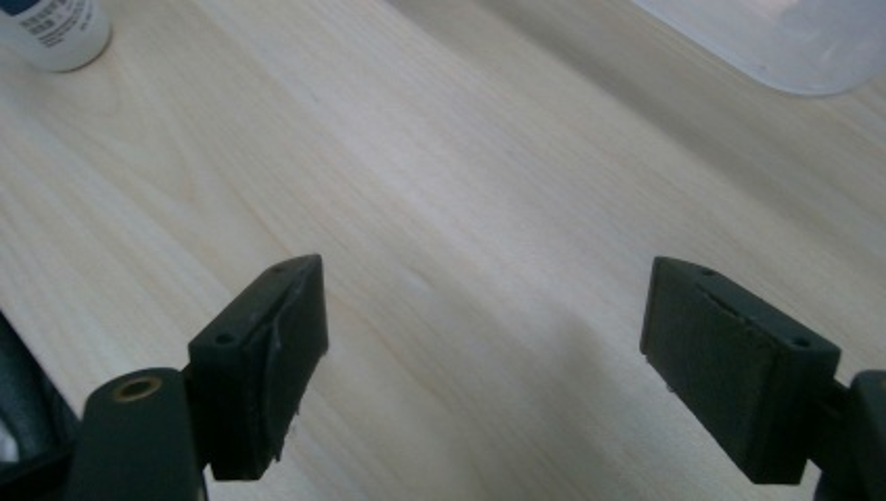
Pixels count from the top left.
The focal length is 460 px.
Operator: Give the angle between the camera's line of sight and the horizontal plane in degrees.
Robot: 74
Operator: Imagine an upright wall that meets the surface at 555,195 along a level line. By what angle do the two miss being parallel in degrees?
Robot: 90
